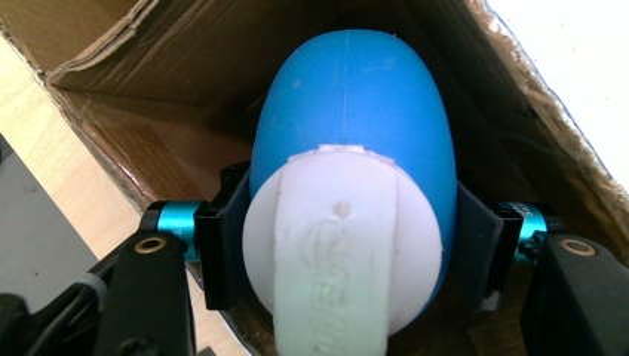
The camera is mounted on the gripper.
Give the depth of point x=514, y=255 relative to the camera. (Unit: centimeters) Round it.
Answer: 8 centimeters
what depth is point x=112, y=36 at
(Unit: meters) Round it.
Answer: 0.08 meters
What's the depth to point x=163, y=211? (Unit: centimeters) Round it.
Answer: 8 centimeters
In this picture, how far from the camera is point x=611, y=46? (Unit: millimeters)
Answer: 209 millimeters
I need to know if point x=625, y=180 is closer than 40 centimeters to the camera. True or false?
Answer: True
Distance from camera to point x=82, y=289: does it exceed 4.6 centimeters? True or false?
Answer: True
